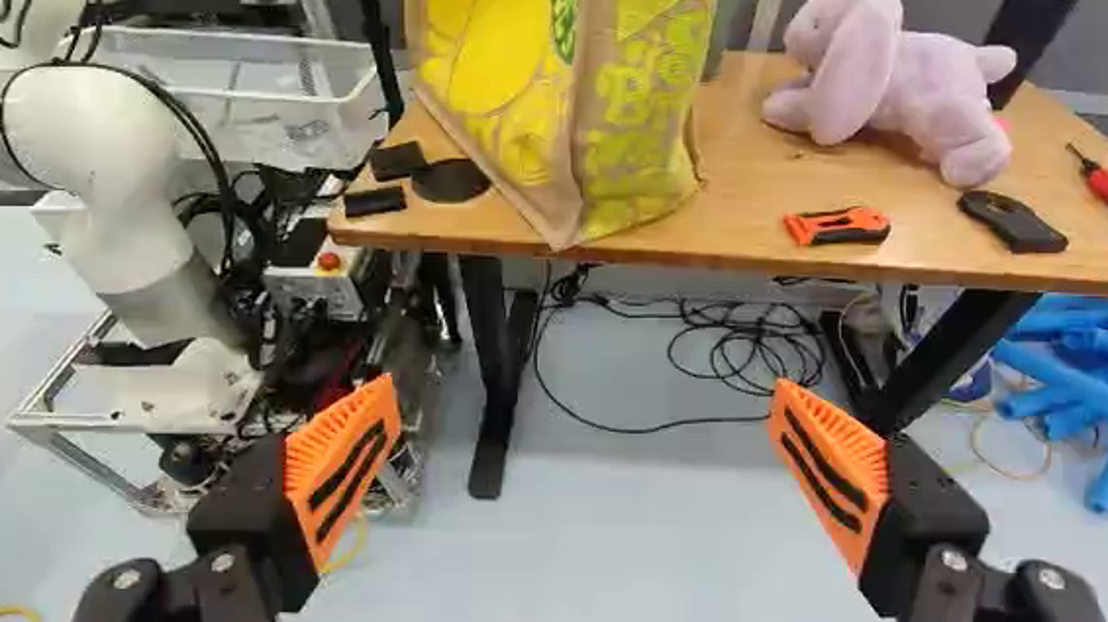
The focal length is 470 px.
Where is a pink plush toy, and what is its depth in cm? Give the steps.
Pixel: (881, 77)
Edges: (784, 40), (987, 103)
Apparent size = sqrt((987 - 784)^2 + (103 - 40)^2) = 213 px
Actual size: about 25.3 cm
Distance = focal length * actual size / apparent size = 470 * 25.3 / 213 = 55.8 cm
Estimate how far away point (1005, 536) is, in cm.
97.1
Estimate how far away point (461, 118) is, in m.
0.572
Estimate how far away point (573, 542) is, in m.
0.929
